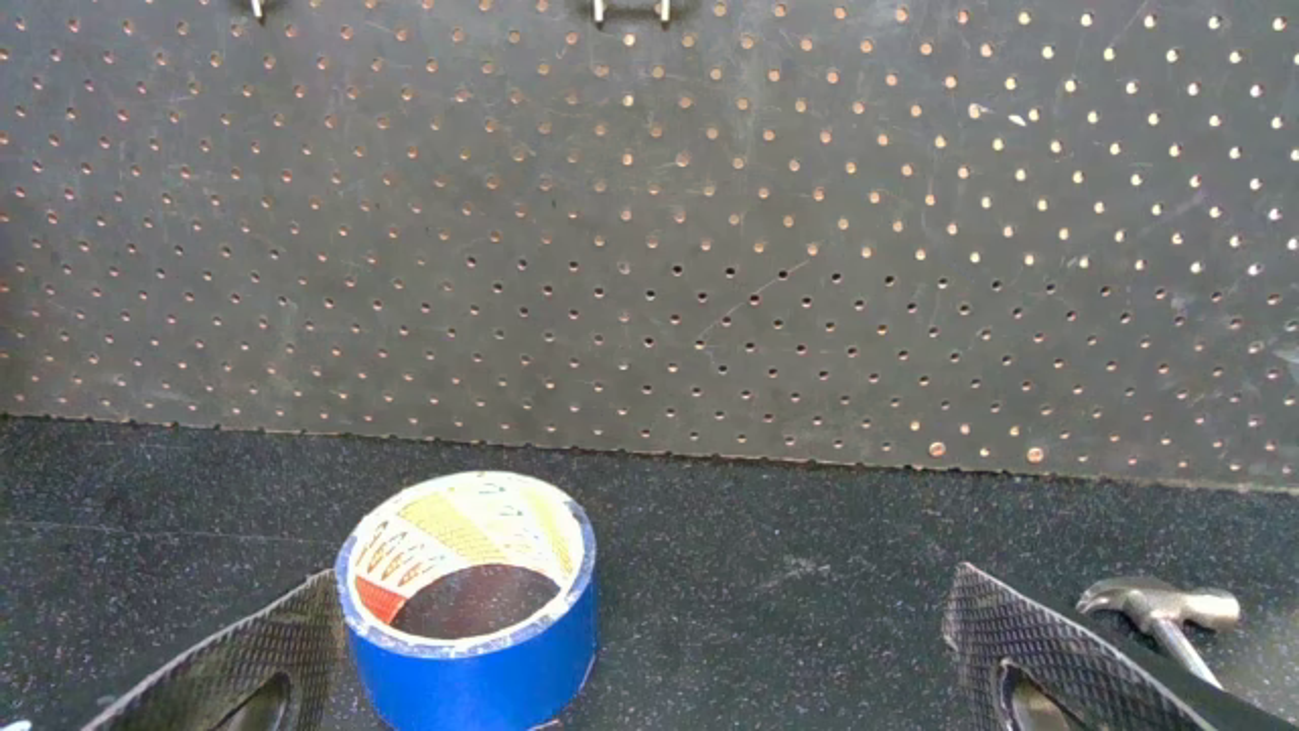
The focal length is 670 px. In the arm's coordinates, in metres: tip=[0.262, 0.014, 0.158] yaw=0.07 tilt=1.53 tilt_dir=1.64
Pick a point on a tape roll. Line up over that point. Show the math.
Tape roll: at (471, 597)
Where the gripper would land: below the picture
Offset right in the picture ≈ -0.073 m
Offset up in the picture ≈ 0.122 m
Picture right, in the arm's axes = (cos(yaw), sin(yaw)) = (cos(0.07), sin(0.07)) = (0.998, 0.070)
Picture up, in the arm's axes = (-sin(yaw), cos(yaw)) = (-0.070, 0.998)
Move = offset right × picture right + offset up × picture up = -0.073 × (0.998, 0.070) + 0.122 × (-0.070, 0.998) = (-0.081, 0.117) m
Goal = tip + move = (0.262, 0.014) + (-0.081, 0.117) = (0.181, 0.131) m
Distance to move = √((-0.081)² + 0.117²) = 0.142 m
Already lined up (within 0.02 m)? 0.142 ≥ 0.02, so no
